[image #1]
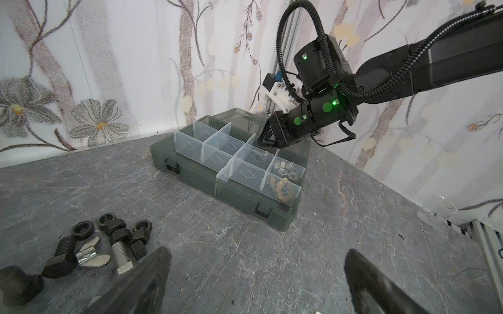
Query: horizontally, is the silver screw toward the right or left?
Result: Left
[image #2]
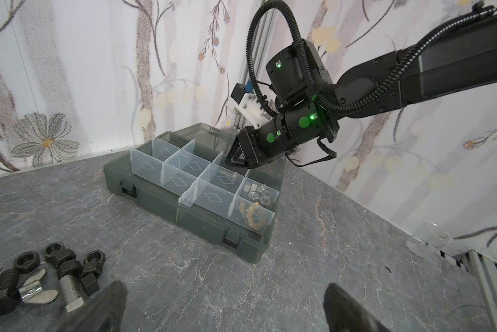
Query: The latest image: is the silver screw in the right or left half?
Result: Left
